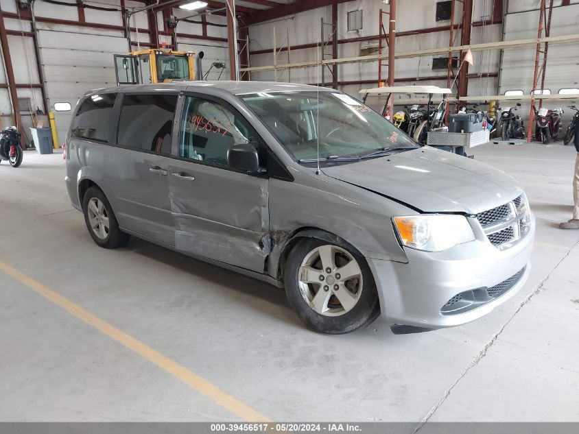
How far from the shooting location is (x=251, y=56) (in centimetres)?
2480

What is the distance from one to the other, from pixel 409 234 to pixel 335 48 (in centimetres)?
1969

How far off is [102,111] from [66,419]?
3.18 meters

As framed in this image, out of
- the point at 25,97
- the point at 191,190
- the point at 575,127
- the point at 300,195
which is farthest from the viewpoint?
the point at 25,97

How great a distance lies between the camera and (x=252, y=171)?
3055 millimetres

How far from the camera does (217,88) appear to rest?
3.46 meters

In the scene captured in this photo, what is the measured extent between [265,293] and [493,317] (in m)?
1.72

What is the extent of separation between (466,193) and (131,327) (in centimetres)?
243

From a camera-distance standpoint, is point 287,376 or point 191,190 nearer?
point 287,376

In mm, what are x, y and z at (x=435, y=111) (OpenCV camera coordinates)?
(4569, -3310, 13831)

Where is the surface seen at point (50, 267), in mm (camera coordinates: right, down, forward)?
(-2349, 499, 4334)

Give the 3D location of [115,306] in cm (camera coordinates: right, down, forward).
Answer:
(-137, 70, 348)

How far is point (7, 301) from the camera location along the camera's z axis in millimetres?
3618

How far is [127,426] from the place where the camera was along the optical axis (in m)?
2.19

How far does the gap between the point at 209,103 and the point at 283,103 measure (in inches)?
22.9

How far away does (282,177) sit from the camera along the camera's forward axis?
9.67 ft

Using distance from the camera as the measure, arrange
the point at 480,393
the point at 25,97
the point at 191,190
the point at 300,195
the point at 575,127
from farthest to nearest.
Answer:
the point at 25,97, the point at 575,127, the point at 191,190, the point at 300,195, the point at 480,393

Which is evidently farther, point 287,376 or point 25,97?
point 25,97

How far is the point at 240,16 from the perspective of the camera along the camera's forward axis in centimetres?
2361

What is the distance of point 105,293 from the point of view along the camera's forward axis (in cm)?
371

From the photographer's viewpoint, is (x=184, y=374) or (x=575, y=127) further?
(x=575, y=127)

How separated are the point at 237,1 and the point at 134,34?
5109 millimetres

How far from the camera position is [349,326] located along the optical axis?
2832mm
